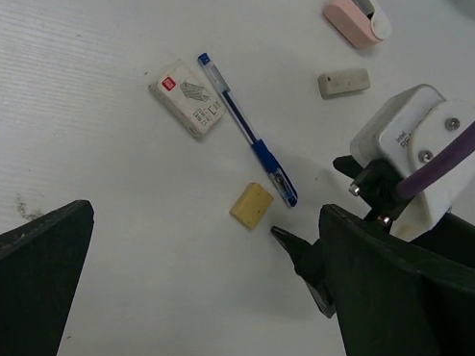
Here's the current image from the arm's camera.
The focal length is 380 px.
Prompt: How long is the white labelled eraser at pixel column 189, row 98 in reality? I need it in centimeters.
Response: 5.2

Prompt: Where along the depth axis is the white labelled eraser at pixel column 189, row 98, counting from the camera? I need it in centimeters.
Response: 28.4

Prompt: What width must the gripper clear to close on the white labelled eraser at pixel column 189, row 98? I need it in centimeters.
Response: 3.4

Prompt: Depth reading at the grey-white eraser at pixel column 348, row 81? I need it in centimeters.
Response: 35.5

